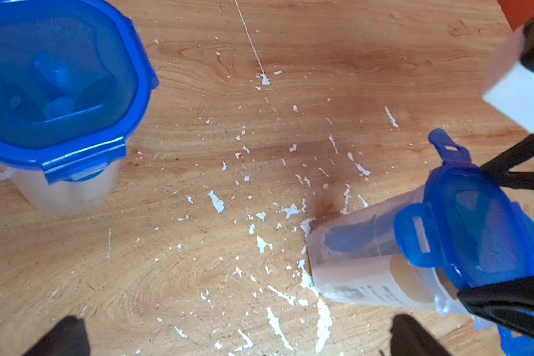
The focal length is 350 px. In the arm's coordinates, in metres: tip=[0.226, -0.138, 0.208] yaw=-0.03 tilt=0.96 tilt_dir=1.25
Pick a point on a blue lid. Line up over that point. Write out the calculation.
Blue lid: at (38, 69)
Going straight down, the gripper lands at: (141, 316)
Gap right in the image ~ -0.074 m
Gap up in the image ~ 0.093 m
Image right, in the arm's axes = (cos(yaw), sin(yaw)) = (cos(-0.03), sin(-0.03)) = (1.000, -0.030)
Image up, in the arm's axes = (-sin(yaw), cos(yaw)) = (0.030, 1.000)
Move = gap right * image right + gap up * image up = -0.074 * (1.000, -0.030) + 0.093 * (0.030, 1.000) = (-0.071, 0.095) m
Goal = tip + move = (0.226, -0.138) + (-0.071, 0.095) = (0.155, -0.043) m
Length of the move = sqrt((-0.071)**2 + 0.095**2) = 0.119 m
Lined up before the move (within 0.02 m)? 0.119 >= 0.02, so no
